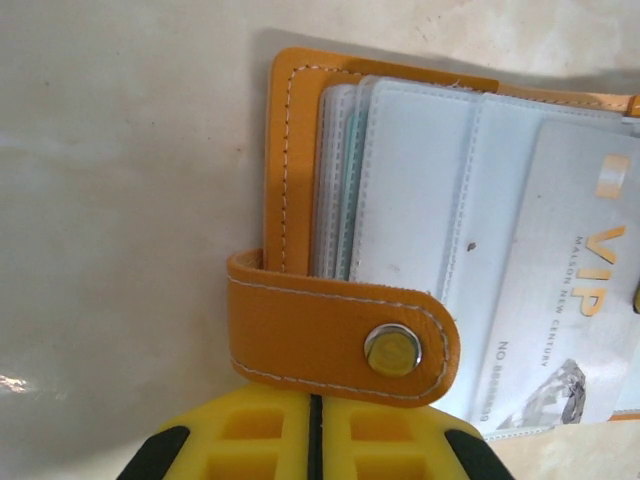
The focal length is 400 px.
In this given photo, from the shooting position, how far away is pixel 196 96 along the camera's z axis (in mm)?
78

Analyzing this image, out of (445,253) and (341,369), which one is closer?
(341,369)

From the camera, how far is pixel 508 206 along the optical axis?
0.309ft

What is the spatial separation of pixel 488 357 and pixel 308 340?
2.41 inches

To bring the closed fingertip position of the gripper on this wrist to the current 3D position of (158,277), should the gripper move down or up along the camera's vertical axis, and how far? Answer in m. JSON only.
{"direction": "up", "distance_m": 0.027}

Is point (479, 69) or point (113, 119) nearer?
point (113, 119)

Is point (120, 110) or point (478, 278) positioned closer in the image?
point (120, 110)

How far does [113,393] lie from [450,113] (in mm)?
94

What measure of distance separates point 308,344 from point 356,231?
0.026m

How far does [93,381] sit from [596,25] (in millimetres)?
160

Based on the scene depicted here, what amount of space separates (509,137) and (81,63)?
8.9cm

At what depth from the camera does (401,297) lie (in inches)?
2.60

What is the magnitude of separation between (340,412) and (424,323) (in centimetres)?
2.2

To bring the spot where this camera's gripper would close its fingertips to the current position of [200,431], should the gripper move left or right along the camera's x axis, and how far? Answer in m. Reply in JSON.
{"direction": "left", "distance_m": 0.019}

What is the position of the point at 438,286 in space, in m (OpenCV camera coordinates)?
(0.029, 0.010, 0.092)

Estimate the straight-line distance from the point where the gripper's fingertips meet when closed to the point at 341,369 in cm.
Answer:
2.7

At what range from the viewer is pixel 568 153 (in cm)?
9.7

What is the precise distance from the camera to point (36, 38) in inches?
2.62

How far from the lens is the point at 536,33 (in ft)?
0.342

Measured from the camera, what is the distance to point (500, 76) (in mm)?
103

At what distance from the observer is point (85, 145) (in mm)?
73

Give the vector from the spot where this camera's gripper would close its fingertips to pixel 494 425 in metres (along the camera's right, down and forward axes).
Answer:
(0.052, 0.019, 0.019)

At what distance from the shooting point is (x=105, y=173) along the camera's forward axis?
0.075 meters

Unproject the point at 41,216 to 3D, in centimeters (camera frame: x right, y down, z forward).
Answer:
(-5.1, -0.5, 7.2)

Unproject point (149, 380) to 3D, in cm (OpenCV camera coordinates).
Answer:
(-3.6, 3.1, 8.7)
